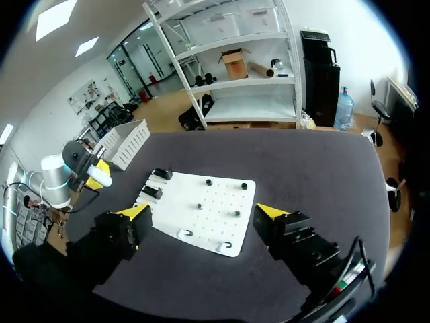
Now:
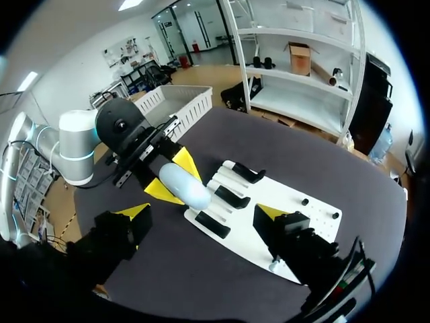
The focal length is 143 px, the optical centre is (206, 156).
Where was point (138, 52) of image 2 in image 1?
[100, 94]
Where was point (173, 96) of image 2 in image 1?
[125, 133]
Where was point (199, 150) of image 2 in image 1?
[140, 168]
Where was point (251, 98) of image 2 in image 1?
[205, 115]
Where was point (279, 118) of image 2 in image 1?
[234, 124]
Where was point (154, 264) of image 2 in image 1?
hidden
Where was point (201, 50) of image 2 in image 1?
[157, 81]
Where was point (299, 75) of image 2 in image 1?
[239, 80]
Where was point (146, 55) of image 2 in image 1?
[107, 97]
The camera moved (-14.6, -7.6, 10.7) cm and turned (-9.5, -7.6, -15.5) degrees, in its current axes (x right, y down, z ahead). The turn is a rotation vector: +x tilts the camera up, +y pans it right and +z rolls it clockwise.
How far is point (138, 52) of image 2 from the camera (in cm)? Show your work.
In image 1: (100, 94)
Lens distortion: too large to triangulate
Depth by eye ≈ 300.9 cm
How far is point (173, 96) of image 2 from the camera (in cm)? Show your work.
In image 1: (125, 133)
Lens distortion: too large to triangulate
Depth by eye ≈ 61.1 cm
